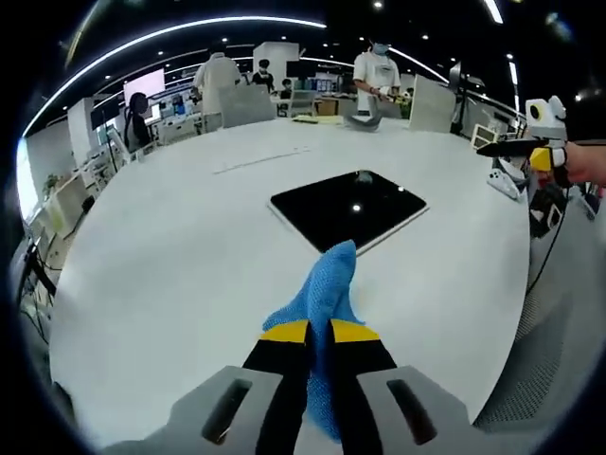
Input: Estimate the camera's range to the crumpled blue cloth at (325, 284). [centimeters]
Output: 12.6 cm
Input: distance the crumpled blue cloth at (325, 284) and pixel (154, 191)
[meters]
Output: 0.467 m
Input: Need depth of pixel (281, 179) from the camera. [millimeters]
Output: 371 mm
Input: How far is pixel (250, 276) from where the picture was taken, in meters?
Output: 0.202 m
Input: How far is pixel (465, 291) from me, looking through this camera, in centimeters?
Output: 18.0 cm
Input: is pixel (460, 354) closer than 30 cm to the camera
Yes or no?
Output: yes
